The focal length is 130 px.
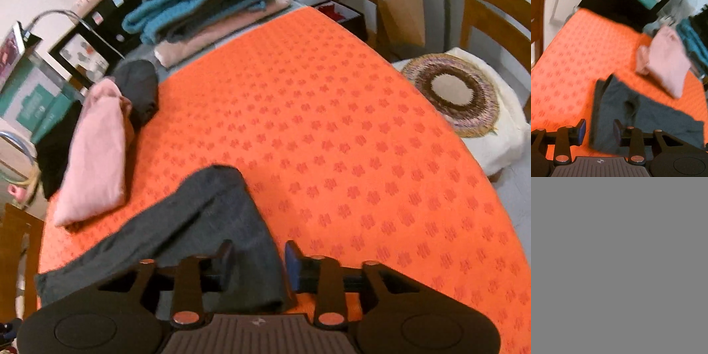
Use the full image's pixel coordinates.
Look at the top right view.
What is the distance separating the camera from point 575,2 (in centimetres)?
102.0

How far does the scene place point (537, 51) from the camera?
499mm

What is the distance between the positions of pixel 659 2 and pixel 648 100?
2.810 ft

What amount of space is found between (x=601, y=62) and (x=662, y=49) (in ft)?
0.688

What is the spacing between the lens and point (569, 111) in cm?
21.6

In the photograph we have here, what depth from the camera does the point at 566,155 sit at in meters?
0.059

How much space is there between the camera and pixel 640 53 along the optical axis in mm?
378

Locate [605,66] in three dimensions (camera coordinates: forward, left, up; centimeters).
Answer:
(31.0, 3.3, 5.5)

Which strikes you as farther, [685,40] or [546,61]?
[685,40]

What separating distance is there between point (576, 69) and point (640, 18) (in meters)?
0.334

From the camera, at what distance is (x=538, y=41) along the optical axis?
447 mm

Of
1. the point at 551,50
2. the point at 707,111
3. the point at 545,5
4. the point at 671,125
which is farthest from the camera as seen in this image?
the point at 545,5

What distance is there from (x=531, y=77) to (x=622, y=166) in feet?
0.745

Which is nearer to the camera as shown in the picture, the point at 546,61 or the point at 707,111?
the point at 546,61

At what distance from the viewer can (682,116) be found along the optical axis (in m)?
0.362

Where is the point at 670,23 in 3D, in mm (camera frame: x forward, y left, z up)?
(725, -348, 425)

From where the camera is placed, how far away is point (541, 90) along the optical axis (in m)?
0.200
